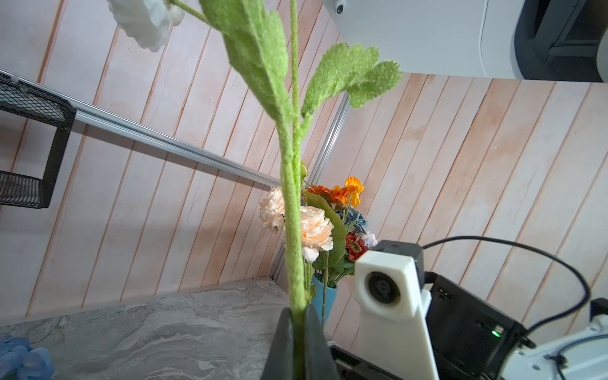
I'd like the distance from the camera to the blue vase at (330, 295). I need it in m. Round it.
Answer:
0.52 metres
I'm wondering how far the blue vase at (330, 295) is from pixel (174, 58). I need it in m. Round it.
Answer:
0.62 metres
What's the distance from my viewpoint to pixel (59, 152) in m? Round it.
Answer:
0.27 metres
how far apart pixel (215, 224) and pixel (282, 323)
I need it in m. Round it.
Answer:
0.64 metres
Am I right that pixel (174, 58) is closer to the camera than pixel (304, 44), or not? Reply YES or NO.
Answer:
YES
